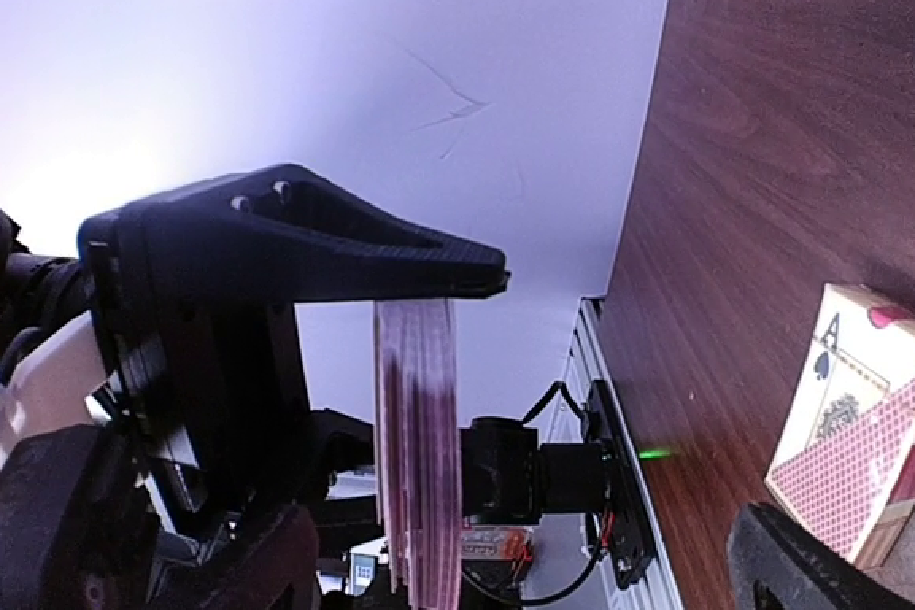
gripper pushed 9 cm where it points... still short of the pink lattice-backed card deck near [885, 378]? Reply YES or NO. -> NO
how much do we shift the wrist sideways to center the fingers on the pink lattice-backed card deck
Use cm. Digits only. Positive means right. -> +11.9
